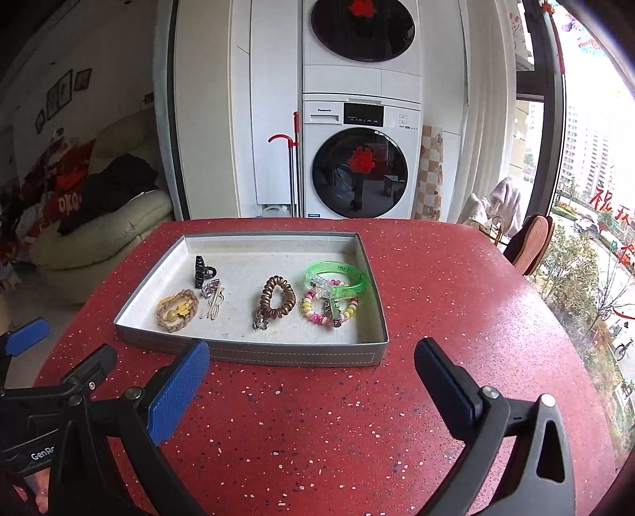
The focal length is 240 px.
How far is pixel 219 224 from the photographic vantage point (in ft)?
1.624

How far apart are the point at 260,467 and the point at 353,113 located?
1.266 metres

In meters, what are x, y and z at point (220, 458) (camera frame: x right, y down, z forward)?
(-0.071, 0.148, 0.141)

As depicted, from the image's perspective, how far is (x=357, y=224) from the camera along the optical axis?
48.1cm

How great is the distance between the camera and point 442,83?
0.937 m

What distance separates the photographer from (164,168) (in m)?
0.931

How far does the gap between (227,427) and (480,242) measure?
541 millimetres

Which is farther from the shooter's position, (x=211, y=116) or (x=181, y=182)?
(x=181, y=182)

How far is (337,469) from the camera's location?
5.45 inches

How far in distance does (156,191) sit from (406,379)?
1265 mm

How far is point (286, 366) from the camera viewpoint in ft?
0.720

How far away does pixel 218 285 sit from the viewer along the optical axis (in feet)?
0.986

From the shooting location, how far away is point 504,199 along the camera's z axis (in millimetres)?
633

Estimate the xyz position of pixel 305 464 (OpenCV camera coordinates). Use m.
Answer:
(-0.004, 0.147, 0.142)

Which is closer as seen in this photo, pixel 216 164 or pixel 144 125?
pixel 216 164

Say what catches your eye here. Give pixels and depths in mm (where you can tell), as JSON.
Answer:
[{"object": "window", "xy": [587, 199]}, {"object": "brown coil tie", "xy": [278, 298]}, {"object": "pink-yellow bead bracelet", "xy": [309, 313]}, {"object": "grey tray", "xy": [294, 353], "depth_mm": 205}, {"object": "green bangle", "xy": [337, 280]}, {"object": "red speckled table", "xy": [457, 286], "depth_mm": 315}]

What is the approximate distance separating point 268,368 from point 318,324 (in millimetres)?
73

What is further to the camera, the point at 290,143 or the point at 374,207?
the point at 374,207
